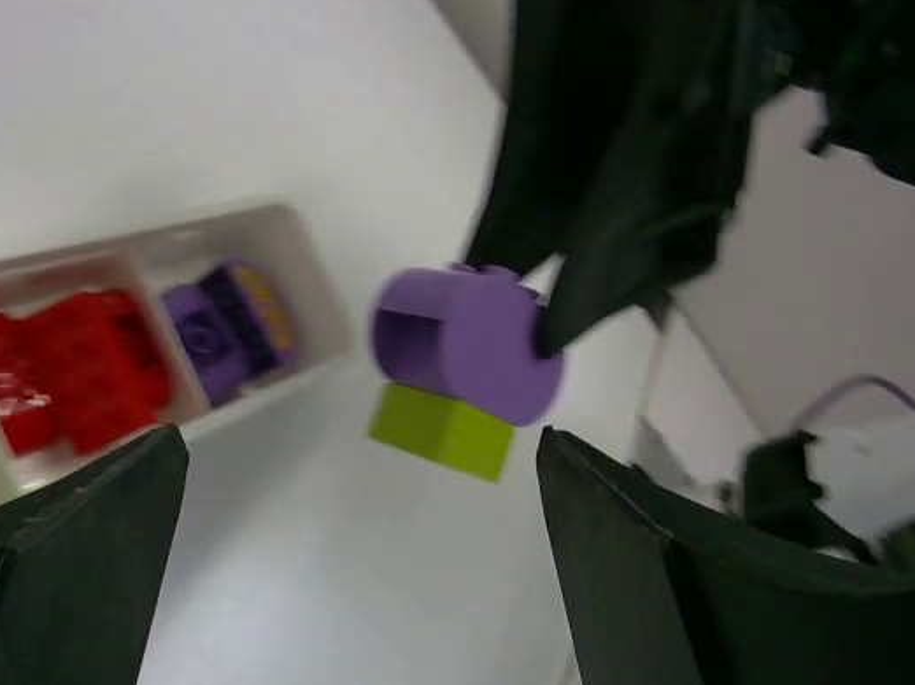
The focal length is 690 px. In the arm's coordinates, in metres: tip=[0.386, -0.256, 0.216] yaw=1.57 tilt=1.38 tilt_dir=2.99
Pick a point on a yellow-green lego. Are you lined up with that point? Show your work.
Yellow-green lego: at (435, 428)
Spot straight below the gripper: (73, 573)
Offset right in the image ≈ 0.039 m
Offset up in the image ≈ 0.017 m
Image right, in the arm's axes = (cos(yaw), sin(yaw)) = (cos(1.57), sin(1.57)) = (0.001, 1.000)
Image up, in the arm's axes = (-sin(yaw), cos(yaw)) = (-1.000, 0.001)
Move = offset right × image right + offset up × image up = 0.039 × (0.001, 1.000) + 0.017 × (-1.000, 0.001) = (-0.017, 0.039) m
New position = tip + move = (0.386, -0.256) + (-0.017, 0.039) = (0.369, -0.217) m
Length of the move = √((-0.017)² + 0.039²) = 0.043 m
Lined up (within 0.02 m)? 0.043 ≥ 0.02, so no
